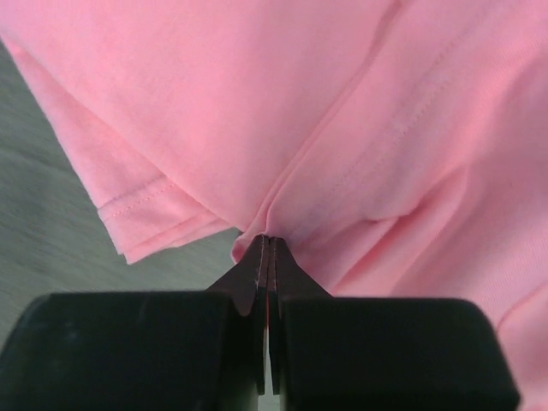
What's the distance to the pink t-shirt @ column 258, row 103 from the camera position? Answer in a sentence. In camera coordinates, the pink t-shirt @ column 258, row 103 has a depth of 13.8 centimetres.
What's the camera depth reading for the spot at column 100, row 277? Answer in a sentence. The spot at column 100, row 277 lies at roughly 17.9 centimetres from the camera.
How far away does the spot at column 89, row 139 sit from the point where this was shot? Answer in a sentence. The spot at column 89, row 139 sits 14.6 centimetres from the camera.
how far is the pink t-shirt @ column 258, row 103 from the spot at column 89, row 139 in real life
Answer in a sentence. Measured point to point, the spot at column 89, row 139 and the pink t-shirt @ column 258, row 103 are 7.6 centimetres apart.
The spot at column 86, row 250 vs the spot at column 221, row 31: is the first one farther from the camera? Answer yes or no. Yes
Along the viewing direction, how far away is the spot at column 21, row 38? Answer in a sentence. The depth of the spot at column 21, row 38 is 13.5 centimetres.
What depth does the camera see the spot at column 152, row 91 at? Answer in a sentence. The distance between the camera and the spot at column 152, row 91 comes out to 13.9 centimetres.
